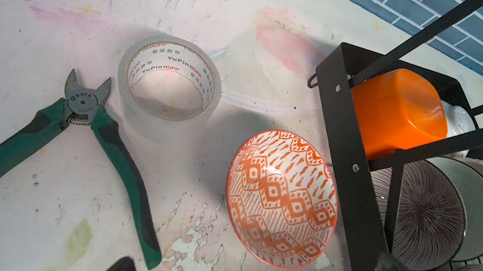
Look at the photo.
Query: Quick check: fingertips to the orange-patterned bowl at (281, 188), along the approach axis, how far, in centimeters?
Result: Roughly 15.7 cm.
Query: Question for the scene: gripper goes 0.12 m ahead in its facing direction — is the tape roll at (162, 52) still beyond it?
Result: Yes.
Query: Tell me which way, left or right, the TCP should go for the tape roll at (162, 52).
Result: Left.
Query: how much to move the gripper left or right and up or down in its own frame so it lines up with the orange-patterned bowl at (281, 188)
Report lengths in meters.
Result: 0.034 m to the right, 0.098 m down.
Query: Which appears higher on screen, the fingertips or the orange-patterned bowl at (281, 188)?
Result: The orange-patterned bowl at (281, 188).
